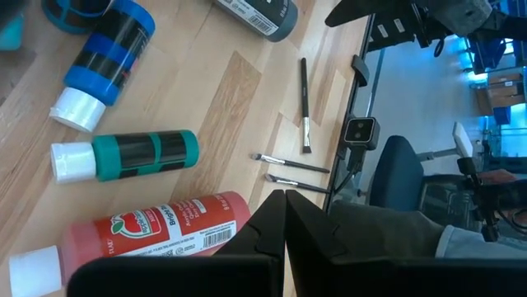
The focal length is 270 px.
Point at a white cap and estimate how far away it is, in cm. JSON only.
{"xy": [77, 110], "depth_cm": 17.3}
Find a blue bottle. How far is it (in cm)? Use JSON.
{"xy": [100, 73], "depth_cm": 17.9}
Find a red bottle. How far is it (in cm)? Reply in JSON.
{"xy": [185, 228], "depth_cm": 20.2}
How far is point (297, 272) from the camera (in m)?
0.087
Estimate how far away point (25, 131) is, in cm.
17.6
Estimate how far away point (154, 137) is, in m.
0.206
